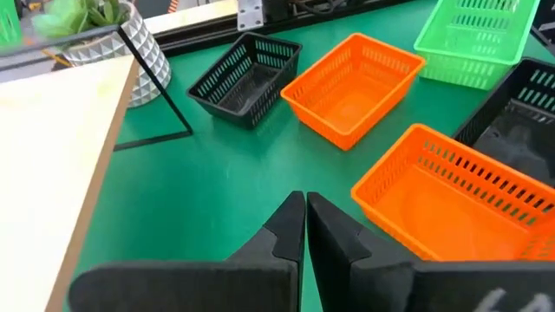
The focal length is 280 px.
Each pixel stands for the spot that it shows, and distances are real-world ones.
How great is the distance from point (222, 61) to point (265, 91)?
107 mm

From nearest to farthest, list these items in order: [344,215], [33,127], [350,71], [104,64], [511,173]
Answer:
[344,215] < [511,173] < [33,127] < [104,64] < [350,71]

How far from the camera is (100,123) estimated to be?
25.7 cm

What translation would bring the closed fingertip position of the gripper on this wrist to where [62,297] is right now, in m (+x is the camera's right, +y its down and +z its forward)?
(-0.153, 0.073, 0.074)

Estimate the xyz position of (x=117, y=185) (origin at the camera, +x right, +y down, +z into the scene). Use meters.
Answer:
(-0.236, 0.040, 0.406)

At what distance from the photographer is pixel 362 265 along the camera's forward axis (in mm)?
56

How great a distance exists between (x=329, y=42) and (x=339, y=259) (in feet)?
1.595

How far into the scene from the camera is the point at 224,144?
41.0 centimetres

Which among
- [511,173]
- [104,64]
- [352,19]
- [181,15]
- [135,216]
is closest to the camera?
[511,173]

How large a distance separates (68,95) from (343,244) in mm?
337

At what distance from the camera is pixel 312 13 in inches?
20.33

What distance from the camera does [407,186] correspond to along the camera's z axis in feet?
1.042

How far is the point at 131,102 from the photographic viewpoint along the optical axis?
480 mm

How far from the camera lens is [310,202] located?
0.312 feet

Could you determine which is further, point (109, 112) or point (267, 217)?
point (267, 217)

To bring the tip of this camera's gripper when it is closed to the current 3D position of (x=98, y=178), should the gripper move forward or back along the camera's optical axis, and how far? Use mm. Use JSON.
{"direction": "forward", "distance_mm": 120}

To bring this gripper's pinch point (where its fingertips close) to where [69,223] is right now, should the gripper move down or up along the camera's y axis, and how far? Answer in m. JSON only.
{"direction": "down", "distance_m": 0.028}

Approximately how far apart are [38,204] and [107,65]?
167 millimetres

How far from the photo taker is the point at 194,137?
0.428 m

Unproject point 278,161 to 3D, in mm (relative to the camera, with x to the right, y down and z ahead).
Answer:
(-1, 4, 374)

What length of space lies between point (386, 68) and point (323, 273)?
0.368 m

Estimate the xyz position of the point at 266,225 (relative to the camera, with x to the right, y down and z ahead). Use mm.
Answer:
(-4, 18, 77)

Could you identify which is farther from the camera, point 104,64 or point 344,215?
point 104,64

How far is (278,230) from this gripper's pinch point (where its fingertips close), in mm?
37

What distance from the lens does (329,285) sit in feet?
0.253

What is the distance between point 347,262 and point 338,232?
1.2 centimetres

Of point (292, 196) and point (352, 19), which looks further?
point (352, 19)
